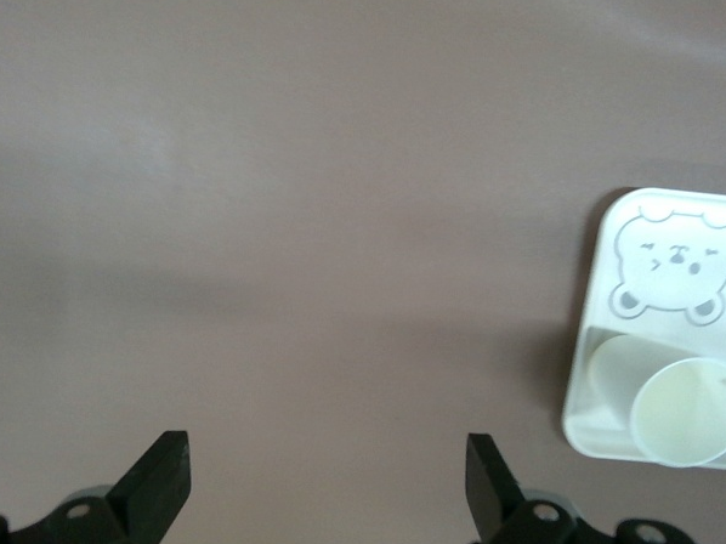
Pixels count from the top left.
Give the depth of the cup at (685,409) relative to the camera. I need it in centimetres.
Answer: 33.1 centimetres
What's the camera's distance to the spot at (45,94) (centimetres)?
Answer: 34.8 centimetres
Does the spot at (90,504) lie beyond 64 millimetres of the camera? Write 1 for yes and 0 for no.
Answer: 1
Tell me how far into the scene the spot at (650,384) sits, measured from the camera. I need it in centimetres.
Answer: 30.2 centimetres
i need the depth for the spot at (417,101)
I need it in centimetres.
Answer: 35.3 centimetres
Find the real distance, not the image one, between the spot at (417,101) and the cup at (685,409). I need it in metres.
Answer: 0.294 metres
